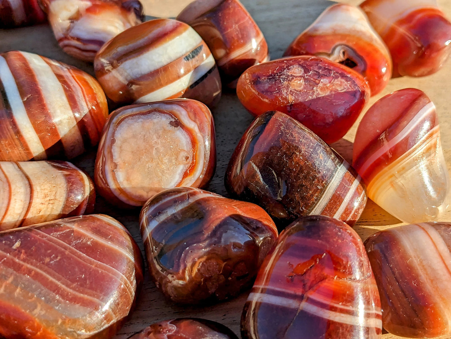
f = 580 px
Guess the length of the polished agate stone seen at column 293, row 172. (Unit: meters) 0.027 m
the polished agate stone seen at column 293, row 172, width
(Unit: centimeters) 1.8 cm
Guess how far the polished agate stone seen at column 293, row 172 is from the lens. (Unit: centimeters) 11.0 cm
